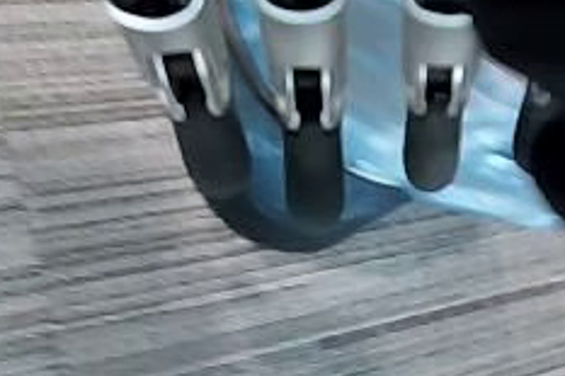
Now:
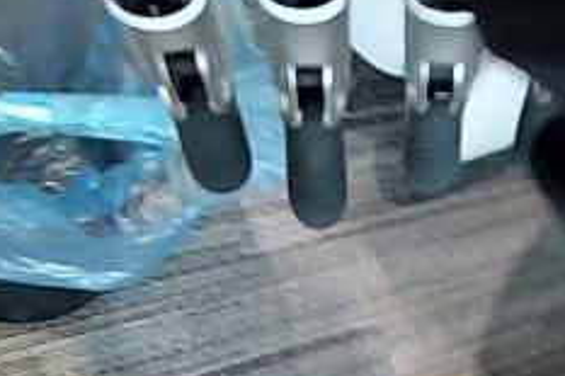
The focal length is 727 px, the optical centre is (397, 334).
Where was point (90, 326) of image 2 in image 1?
[348, 266]
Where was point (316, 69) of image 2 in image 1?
on the gripper
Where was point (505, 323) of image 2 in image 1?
out of view
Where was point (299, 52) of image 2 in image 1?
on the gripper
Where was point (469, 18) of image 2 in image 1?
on the gripper
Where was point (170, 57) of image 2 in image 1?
on the gripper
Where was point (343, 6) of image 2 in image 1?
on the gripper
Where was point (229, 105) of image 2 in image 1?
on the gripper
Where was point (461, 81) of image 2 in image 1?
on the gripper
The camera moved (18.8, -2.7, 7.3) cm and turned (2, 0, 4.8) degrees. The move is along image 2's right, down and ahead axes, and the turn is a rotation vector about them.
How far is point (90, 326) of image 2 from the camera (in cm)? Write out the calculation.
Match in image 1: (348, 266)
Lens distortion: small
Without the rotation = (348, 266) rotated by (-2, 0, -4.8) degrees = (344, 296)
Parallax in x = 344 - 90 = 254 px
Pixels from centre = 344 - 397 = -53 px
Depth = (focal length × move right - pixels from centre × move ahead) / parallax = (727 × 18.8 - (-53) × 7.3) / 254 = (13667.6 - (-386.9)) / 254 = 14054.5 / 254 = 55.3 cm
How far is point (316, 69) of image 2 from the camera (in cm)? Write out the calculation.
Match in image 1: it moves with the camera, so can't triangulate
Depth ≈ 13.3 cm
